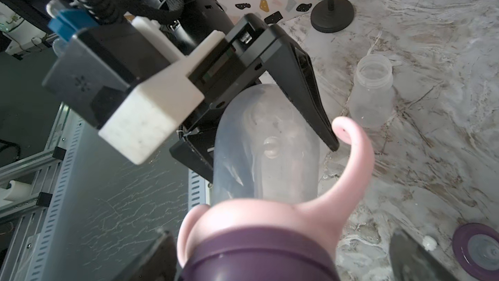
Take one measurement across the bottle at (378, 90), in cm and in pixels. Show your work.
Physical size ≈ 6.9 cm
Edges: (352, 89), (394, 92)
Apparent size = √((394 − 352)² + (92 − 89)²) = 42 px
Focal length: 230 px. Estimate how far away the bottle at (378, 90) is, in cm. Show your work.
Distance = focal length × physical size ÷ apparent size = 230 × 6.9 ÷ 42 = 37.8 cm
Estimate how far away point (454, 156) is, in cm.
40.1
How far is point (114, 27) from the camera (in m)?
0.090
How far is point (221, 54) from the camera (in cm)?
15.2
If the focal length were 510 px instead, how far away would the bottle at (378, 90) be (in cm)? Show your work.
Distance = focal length × physical size ÷ apparent size = 510 × 6.9 ÷ 42 = 83.8 cm
